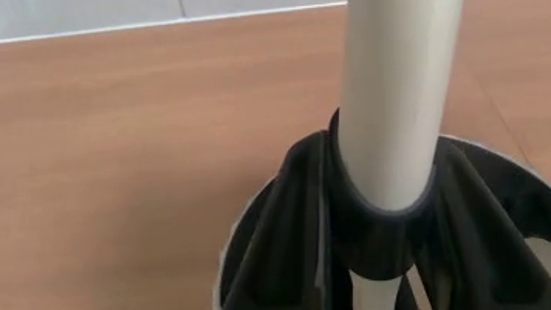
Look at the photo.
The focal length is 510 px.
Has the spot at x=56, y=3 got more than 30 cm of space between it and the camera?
Yes.

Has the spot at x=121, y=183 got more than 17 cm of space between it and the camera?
Yes.

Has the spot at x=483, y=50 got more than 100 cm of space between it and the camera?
No.

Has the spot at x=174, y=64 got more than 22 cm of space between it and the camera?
Yes.

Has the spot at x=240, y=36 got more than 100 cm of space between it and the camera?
No.

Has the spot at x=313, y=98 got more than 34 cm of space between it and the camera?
Yes.

